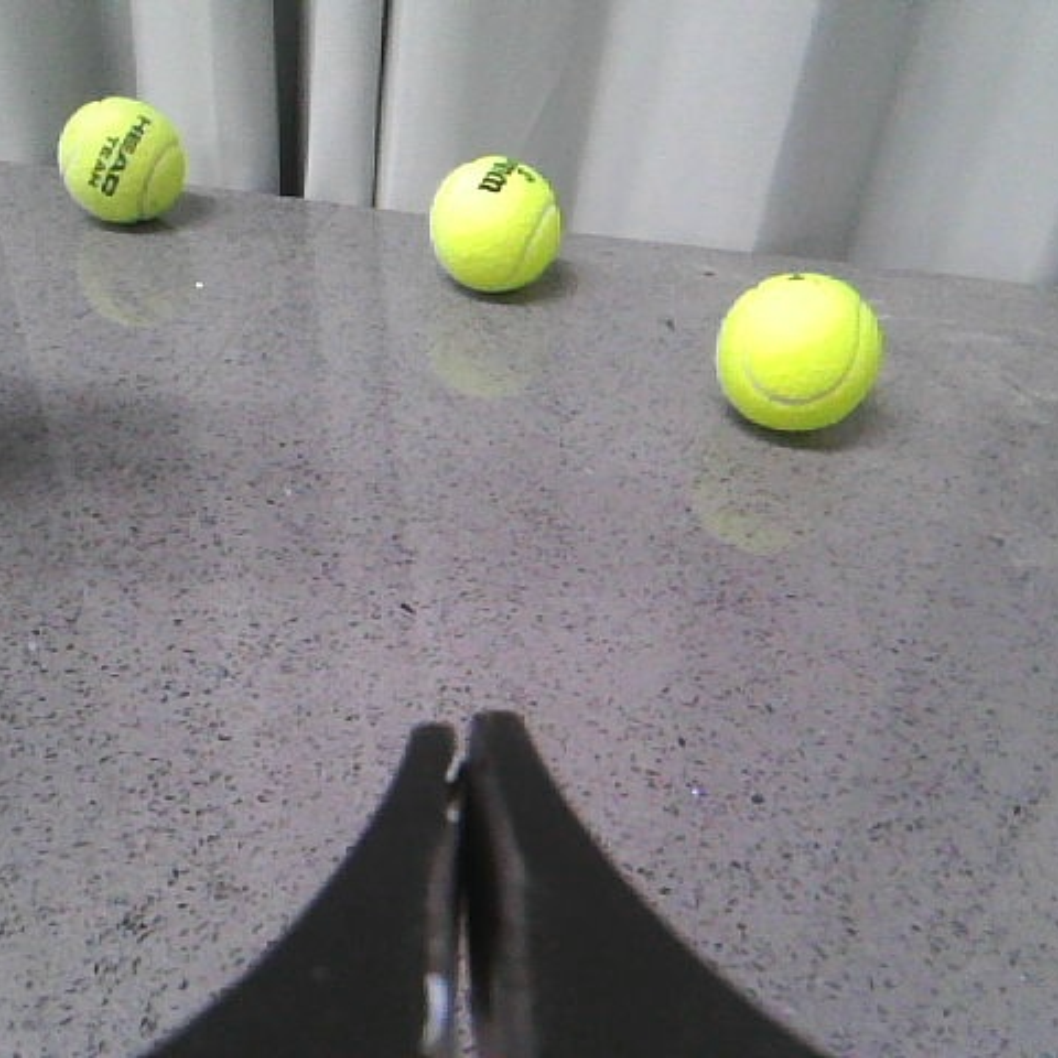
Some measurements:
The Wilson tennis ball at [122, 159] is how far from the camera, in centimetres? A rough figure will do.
About 58cm.

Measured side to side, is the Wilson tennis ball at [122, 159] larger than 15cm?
No.

